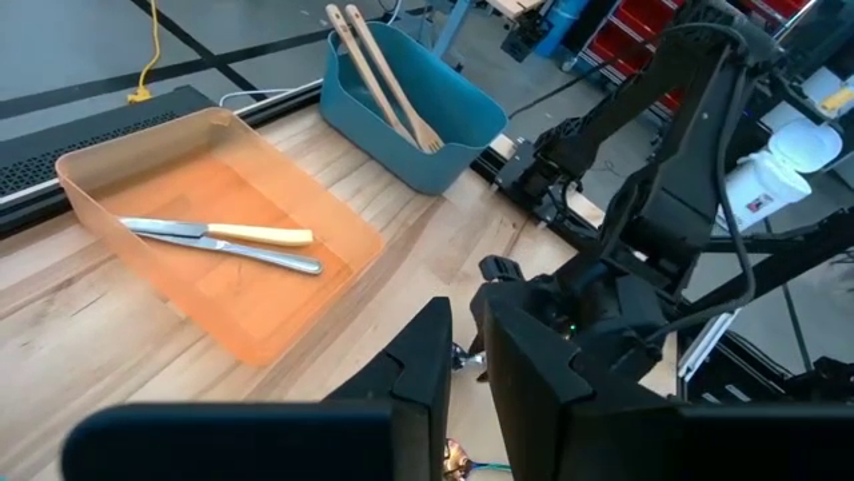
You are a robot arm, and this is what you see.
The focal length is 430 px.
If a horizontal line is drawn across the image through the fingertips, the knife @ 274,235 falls above it.
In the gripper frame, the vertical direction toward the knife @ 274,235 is down.
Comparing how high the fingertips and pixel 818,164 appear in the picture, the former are lower.
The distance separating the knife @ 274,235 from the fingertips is 16 in.
